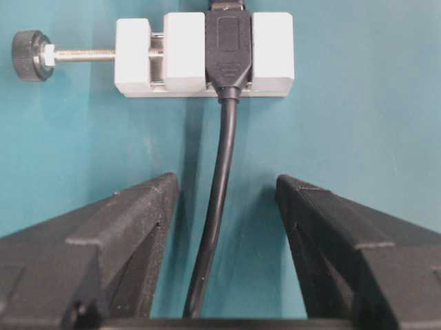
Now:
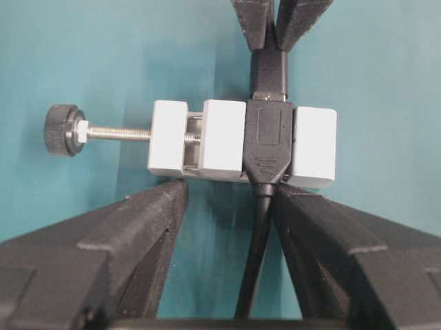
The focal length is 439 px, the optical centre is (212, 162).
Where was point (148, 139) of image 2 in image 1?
[113, 58]
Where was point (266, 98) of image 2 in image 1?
[224, 9]
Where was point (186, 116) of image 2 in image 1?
[148, 33]
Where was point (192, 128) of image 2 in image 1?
[156, 45]
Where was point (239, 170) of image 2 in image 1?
[202, 76]
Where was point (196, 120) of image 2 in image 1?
[160, 39]
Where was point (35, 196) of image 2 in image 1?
[11, 124]
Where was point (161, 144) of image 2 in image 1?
[126, 60]
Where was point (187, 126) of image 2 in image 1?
[151, 44]
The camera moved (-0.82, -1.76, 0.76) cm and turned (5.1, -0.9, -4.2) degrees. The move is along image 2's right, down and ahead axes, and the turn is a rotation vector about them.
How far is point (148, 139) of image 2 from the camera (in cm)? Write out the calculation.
In image 1: (113, 58)
Lens distortion: small
Without the rotation = (113, 58) rotated by (-5.1, 0.9, 4.2) degrees = (128, 92)
Shift in y = 92 - 139 = -47 px
Pixels from centre = 92 - 162 = -70 px
Depth = (focal length * move down - pixels from centre * move ahead) / shift = (439 * (-1.76) - (-70) * 0.76) / (-47) = (-772.64 - (-53.2)) / (-47) = -719.44 / (-47) = 15.3 cm
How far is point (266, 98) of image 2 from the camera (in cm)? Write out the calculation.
In image 1: (224, 9)
Lens distortion: small
Without the rotation = (224, 9) rotated by (-5.1, 0.9, 4.2) degrees = (240, 53)
Shift in y = 53 - 98 = -45 px
Pixels from centre = 53 - 162 = -109 px
Depth = (focal length * move down - pixels from centre * move ahead) / shift = (439 * (-1.76) - (-109) * 0.76) / (-45) = (-772.64 - (-82.84)) / (-45) = -689.8 / (-45) = 15.3 cm
